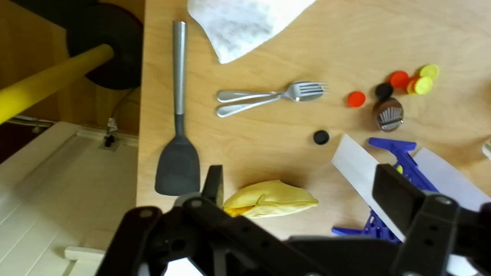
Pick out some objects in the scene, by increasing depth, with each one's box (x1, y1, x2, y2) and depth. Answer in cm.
1. white cloth: [188, 0, 315, 64]; 45.0 cm
2. yellow round token: [414, 77, 433, 95]; 49.8 cm
3. yellow round token: [419, 64, 439, 80]; 50.0 cm
4. silver fork: [217, 82, 328, 117]; 50.7 cm
5. red round token: [405, 77, 420, 94]; 50.8 cm
6. red round token: [390, 71, 410, 89]; 51.1 cm
7. black round token: [375, 83, 394, 100]; 51.9 cm
8. red round token: [348, 91, 366, 107]; 52.8 cm
9. white paper strip: [331, 134, 477, 276]; 52.9 cm
10. black round token: [313, 130, 330, 145]; 56.6 cm
11. black spatula: [155, 21, 200, 196]; 57.4 cm
12. yellow pole: [0, 44, 114, 124]; 66.4 cm

